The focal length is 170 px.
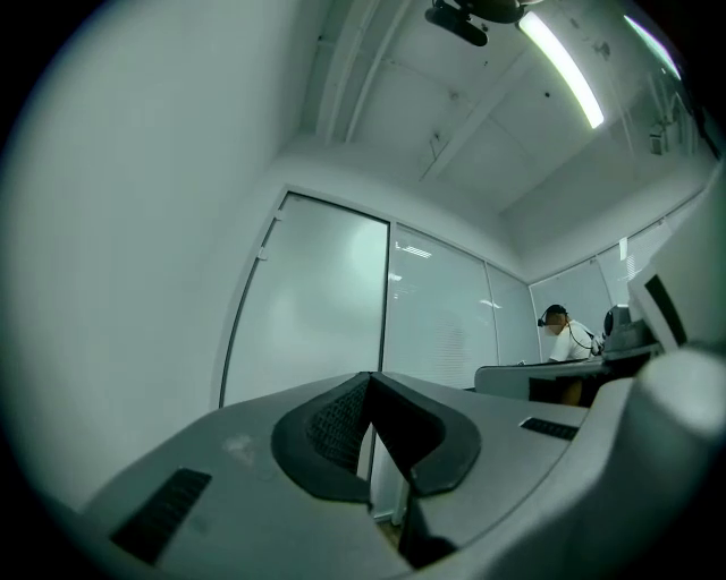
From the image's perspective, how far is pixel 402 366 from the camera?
1.11 metres

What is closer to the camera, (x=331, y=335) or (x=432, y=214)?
(x=331, y=335)

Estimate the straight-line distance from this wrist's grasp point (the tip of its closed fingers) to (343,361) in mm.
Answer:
981

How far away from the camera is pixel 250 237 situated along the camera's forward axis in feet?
3.30

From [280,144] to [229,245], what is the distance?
3.858ft

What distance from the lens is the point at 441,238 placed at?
1.62m

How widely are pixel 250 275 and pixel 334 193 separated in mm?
970

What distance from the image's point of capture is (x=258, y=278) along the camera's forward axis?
3.190 feet

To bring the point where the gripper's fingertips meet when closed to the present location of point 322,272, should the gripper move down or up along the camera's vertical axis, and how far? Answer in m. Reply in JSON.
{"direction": "up", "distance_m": 0.169}

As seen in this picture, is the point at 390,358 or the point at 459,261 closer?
the point at 390,358

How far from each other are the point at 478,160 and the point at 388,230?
186.3cm

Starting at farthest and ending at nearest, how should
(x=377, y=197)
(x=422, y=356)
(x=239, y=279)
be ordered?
(x=377, y=197)
(x=422, y=356)
(x=239, y=279)

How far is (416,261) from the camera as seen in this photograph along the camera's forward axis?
1.43 metres

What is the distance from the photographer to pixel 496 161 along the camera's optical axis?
169.0 cm

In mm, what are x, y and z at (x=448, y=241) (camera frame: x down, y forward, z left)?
(-498, 1649, -868)

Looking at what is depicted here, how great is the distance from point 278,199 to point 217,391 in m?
1.35

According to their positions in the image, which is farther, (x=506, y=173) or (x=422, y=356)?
(x=506, y=173)

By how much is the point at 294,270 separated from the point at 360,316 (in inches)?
20.91

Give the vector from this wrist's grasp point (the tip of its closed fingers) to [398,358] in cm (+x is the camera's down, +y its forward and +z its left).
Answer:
(42.1, 100.5, -22.1)

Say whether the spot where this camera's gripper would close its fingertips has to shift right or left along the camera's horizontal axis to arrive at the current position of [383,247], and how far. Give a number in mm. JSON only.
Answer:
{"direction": "right", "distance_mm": 145}

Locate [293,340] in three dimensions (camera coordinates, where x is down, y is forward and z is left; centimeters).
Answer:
(30.0, 94.0, 42.2)

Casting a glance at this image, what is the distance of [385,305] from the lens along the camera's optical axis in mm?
1208

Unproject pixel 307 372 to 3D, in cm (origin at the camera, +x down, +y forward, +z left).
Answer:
(48.1, 91.1, 33.2)

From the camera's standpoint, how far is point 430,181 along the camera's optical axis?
199.2 cm

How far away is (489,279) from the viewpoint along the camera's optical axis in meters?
1.77

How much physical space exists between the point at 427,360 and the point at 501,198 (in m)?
2.94

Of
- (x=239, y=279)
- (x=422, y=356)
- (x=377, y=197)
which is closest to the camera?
(x=239, y=279)
